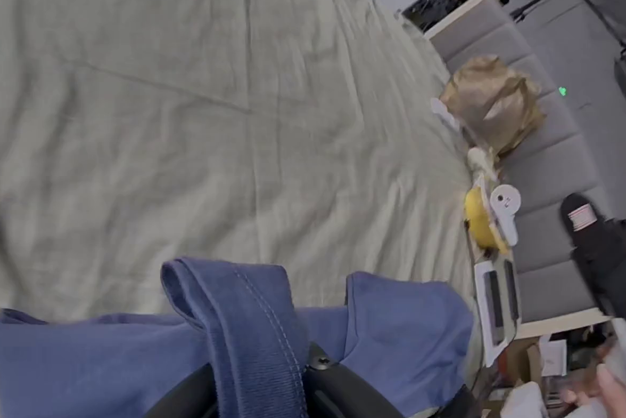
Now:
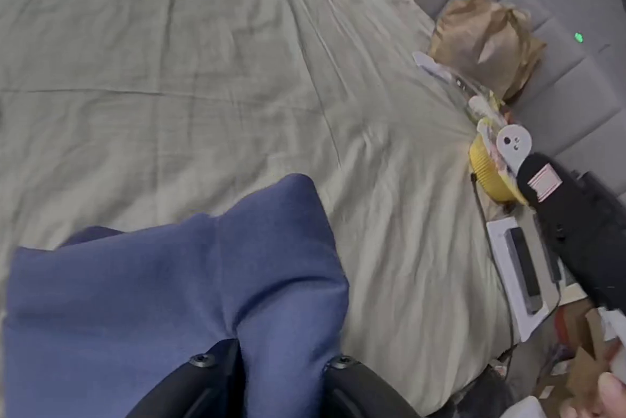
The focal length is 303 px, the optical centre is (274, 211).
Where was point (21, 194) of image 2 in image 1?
[112, 202]
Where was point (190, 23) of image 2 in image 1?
[266, 35]
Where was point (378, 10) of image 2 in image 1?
[404, 49]
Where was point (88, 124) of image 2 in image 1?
[183, 131]
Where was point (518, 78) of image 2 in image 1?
[514, 138]
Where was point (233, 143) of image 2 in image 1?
[312, 177]
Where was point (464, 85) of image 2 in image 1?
[468, 136]
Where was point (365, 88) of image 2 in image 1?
[399, 133]
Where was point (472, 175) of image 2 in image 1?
[466, 222]
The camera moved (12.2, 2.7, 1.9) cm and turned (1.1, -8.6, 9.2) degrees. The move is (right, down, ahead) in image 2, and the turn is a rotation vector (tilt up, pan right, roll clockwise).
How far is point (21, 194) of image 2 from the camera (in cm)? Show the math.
In image 1: (112, 202)
Lens distortion: too large to triangulate
Estimated depth ≈ 19.0 cm
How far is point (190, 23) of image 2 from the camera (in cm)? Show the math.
In image 1: (266, 35)
Lens distortion: too large to triangulate
Estimated depth ≈ 35.4 cm
